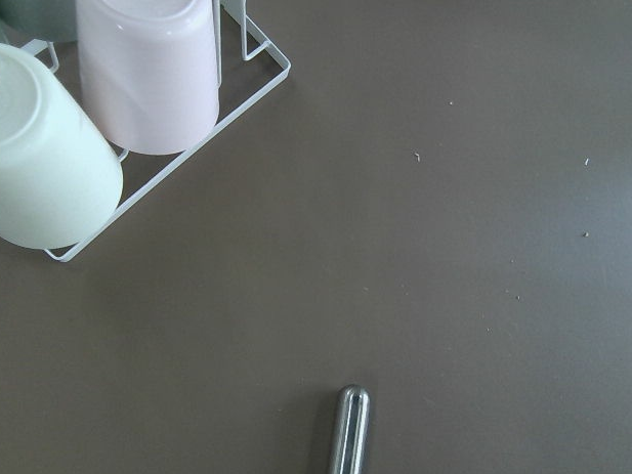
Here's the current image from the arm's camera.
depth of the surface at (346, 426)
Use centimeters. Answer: 34.9 centimetres
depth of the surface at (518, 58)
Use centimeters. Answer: 46.0 centimetres
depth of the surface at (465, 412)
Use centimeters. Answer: 38.1 centimetres
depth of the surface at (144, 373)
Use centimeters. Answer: 32.8 centimetres
